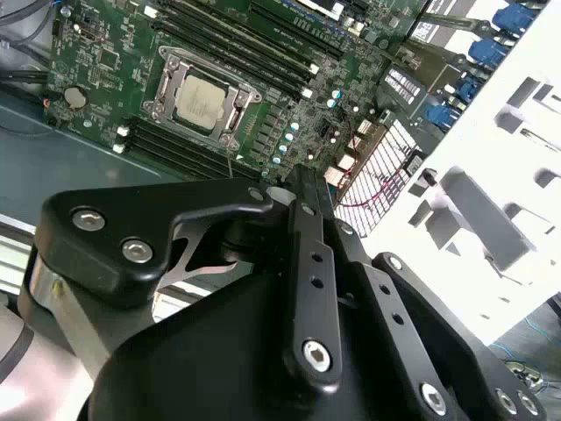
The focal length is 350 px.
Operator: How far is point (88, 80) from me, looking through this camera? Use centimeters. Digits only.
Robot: 17.0
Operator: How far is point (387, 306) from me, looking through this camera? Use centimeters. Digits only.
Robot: 8.6
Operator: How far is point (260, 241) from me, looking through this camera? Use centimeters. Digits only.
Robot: 11.3
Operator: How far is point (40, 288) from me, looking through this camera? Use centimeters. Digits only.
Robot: 7.4
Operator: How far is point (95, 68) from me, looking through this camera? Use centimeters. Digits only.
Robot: 16.7
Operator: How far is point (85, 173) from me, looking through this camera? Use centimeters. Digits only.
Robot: 19.5
